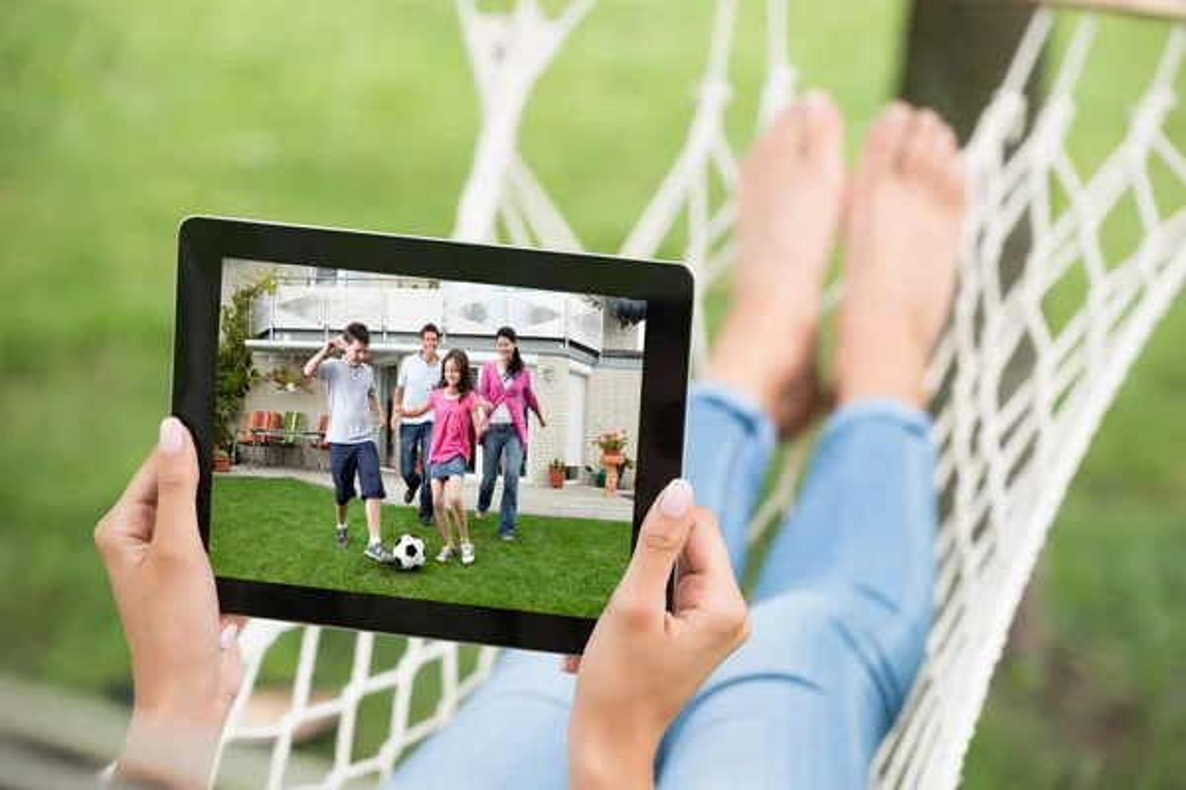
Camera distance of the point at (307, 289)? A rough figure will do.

About 80 cm.

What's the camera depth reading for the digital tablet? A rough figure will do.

About 81 cm.

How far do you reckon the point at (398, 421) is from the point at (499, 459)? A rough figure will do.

About 5 cm.

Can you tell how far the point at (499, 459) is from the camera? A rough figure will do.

About 81 cm.

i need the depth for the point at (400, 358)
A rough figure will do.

About 81 cm.

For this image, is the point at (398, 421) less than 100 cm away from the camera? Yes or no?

Yes.

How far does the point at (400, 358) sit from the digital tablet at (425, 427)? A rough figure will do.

About 4 cm.

